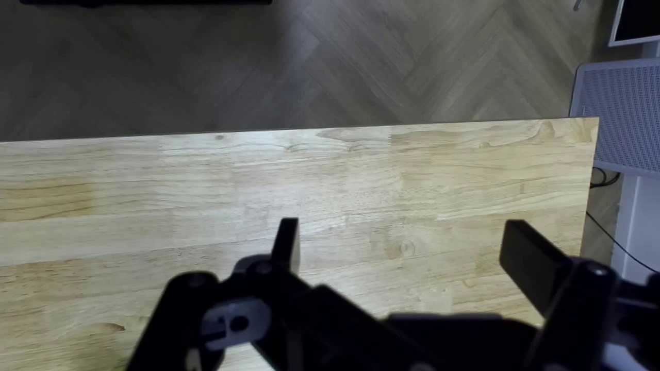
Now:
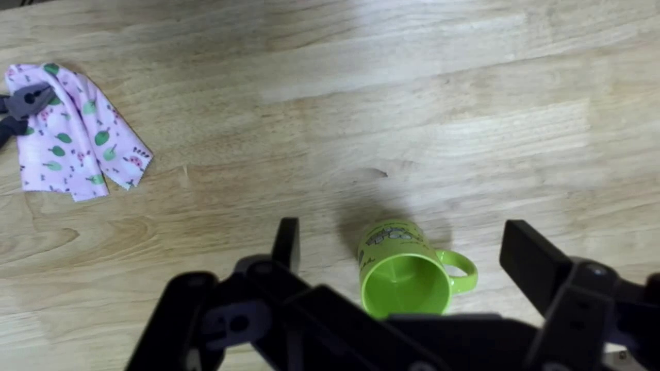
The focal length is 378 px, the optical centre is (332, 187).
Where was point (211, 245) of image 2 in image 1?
out of view
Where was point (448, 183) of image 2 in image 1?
hidden
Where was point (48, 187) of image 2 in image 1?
out of view
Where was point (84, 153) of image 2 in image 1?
out of view
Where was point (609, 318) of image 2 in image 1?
on the gripper
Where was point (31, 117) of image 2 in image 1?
out of view
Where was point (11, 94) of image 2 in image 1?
out of view
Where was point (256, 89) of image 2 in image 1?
out of view
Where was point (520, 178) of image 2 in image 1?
hidden
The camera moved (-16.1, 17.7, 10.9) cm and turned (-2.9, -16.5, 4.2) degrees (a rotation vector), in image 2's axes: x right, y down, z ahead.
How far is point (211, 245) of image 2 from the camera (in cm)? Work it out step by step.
Match in image 1: out of view, so can't triangulate
Estimated depth ≈ 45.1 cm
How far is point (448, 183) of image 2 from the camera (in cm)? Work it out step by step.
Match in image 1: hidden, so can't triangulate
Estimated depth ≈ 42.5 cm
